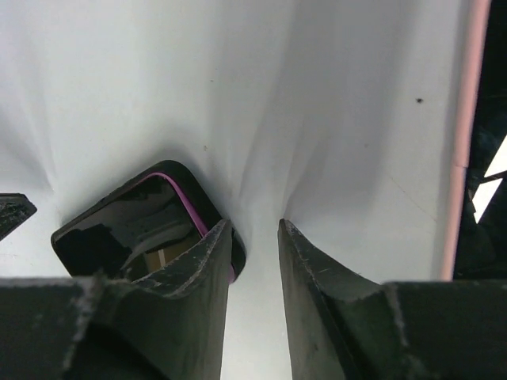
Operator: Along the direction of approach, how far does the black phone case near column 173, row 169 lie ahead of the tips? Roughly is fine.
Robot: About 3 cm
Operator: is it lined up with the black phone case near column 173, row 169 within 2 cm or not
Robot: No
